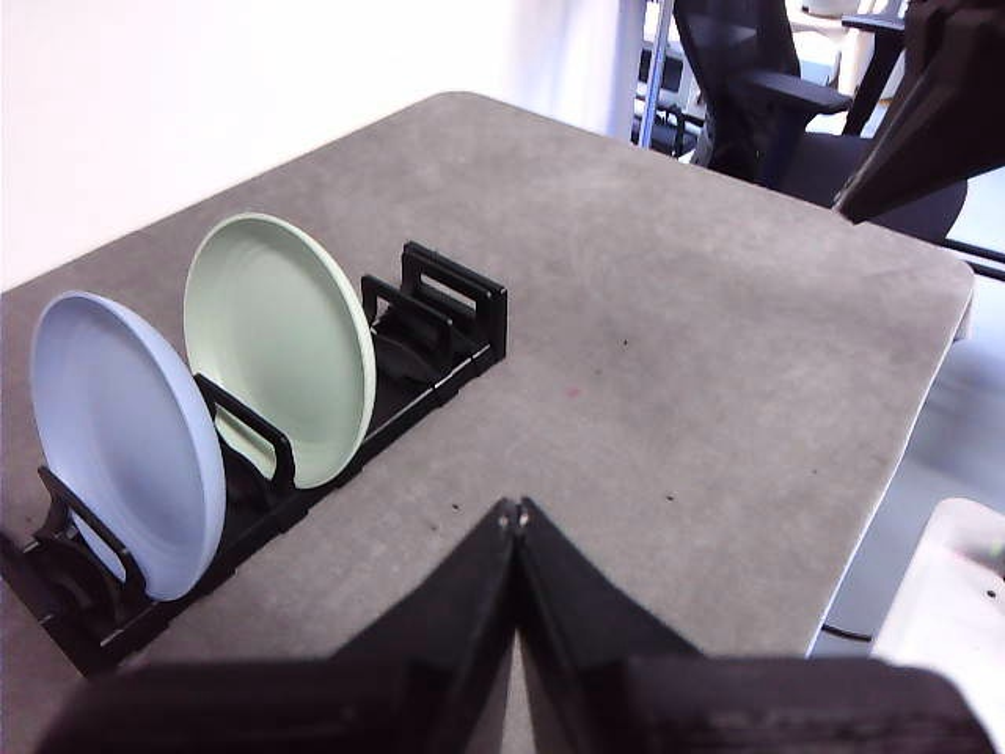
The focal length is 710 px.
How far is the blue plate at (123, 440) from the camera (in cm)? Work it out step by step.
Actual span ≈ 19.7 cm
Edge pixels: (50, 303), (203, 573)
Span in the image = √((203 − 50)² + (573 − 303)²) = 310 px
Depth = focal length × actual span ÷ span in the image = 710 × 19.7 ÷ 310 = 45.1 cm
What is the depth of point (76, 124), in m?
0.70
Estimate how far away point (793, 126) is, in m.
1.34
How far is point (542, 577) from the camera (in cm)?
9.8
